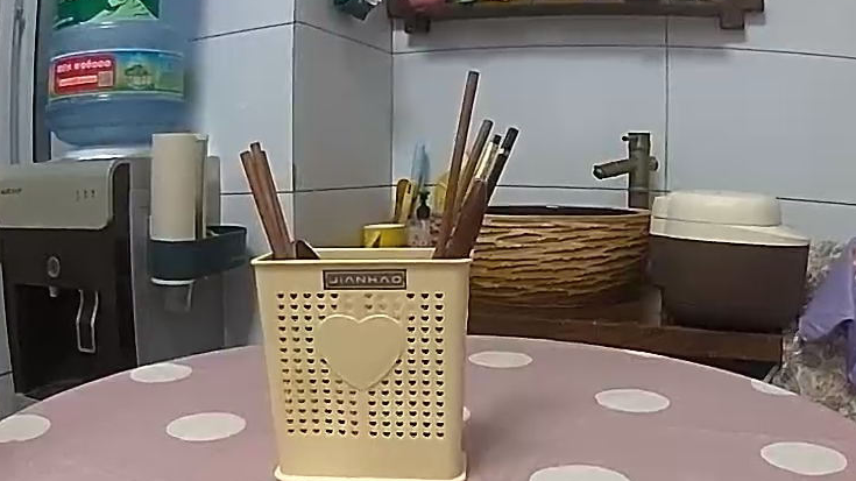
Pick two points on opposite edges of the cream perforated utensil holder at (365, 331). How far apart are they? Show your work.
Real size ≈ 12.9 cm
Edge pixels: (267, 367), (462, 367)
Size in pixels = 462 − 267 = 195 px
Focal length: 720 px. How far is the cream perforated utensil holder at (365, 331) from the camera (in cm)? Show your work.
Distance = focal length × real size / size in pixels = 720 × 12.9 / 195 = 47.6 cm
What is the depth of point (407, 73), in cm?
149.3
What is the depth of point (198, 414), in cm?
61.2
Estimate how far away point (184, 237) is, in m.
1.03
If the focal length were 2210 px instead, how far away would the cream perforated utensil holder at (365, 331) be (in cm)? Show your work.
Distance = focal length × real size / size in pixels = 2210 × 12.9 / 195 = 146.2 cm
